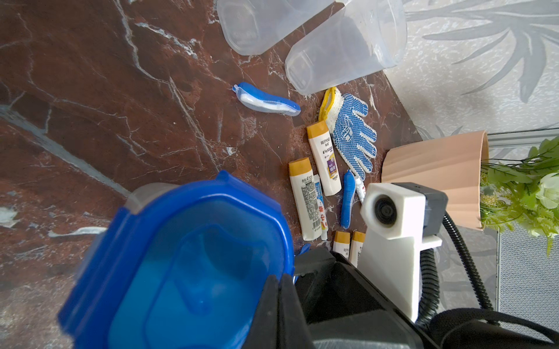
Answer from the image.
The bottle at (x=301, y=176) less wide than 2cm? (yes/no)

no

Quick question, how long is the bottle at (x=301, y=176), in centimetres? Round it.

12cm

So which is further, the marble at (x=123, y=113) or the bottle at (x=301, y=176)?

the bottle

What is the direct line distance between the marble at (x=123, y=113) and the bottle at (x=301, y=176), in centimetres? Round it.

21cm

